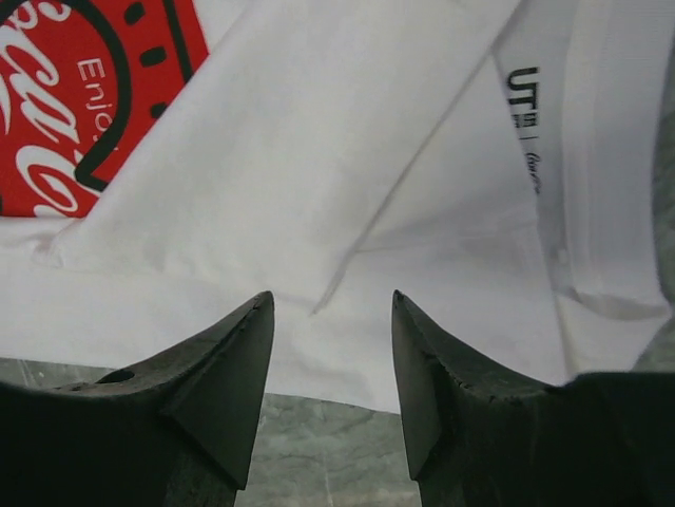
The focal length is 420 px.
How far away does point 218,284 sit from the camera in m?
0.22

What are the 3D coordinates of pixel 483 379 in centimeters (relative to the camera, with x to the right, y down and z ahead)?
(2.4, 2.3, 7.4)

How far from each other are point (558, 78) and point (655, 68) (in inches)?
1.16

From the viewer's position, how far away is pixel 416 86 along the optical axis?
15.9 cm

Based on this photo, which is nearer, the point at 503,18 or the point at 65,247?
the point at 503,18

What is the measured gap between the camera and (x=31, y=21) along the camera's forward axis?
19.2 centimetres

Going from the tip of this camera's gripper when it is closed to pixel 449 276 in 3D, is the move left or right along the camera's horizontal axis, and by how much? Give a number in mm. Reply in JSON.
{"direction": "right", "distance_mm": 51}

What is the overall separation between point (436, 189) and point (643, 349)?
0.11 meters

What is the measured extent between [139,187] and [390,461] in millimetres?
199

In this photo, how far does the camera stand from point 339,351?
0.21m

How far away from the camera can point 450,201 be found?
171mm

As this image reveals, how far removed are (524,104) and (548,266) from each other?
6.5 cm

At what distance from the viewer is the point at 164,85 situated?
18.6 centimetres

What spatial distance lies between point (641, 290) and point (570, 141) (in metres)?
0.07

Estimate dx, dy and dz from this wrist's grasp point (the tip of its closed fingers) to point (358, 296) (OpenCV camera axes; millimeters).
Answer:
(11, 3, 49)

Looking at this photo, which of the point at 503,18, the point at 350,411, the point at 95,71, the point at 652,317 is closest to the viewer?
the point at 503,18

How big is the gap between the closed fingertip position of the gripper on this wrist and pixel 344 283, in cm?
4.9

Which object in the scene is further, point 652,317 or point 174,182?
point 174,182

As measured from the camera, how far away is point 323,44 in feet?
0.54

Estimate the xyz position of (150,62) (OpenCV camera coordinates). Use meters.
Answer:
(-0.087, -0.084, 0.183)

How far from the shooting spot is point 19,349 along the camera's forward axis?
0.948 ft

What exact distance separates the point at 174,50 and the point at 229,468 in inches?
6.59

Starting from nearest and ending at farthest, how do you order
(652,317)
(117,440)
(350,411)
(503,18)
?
(117,440)
(503,18)
(652,317)
(350,411)

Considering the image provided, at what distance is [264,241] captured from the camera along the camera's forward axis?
20.2cm

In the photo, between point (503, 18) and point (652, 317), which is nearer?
point (503, 18)

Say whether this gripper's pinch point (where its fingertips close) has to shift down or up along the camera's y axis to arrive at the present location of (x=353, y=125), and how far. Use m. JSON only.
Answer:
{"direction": "up", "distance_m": 0.070}

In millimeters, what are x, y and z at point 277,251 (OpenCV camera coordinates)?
(-33, 0, 202)
